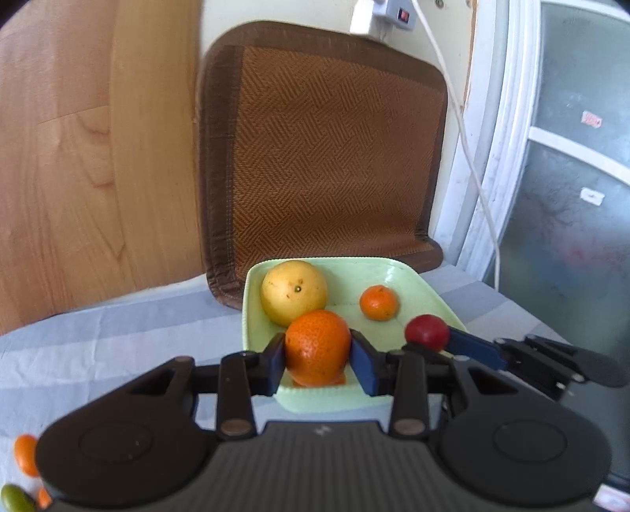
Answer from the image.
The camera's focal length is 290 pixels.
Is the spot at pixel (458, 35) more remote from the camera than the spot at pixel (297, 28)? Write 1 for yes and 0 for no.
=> 1
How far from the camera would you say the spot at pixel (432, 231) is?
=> Roughly 21.8 inches from the viewpoint.
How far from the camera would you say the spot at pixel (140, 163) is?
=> Roughly 9.6 inches from the viewpoint.
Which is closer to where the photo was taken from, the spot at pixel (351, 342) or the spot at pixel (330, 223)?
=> I'd say the spot at pixel (351, 342).
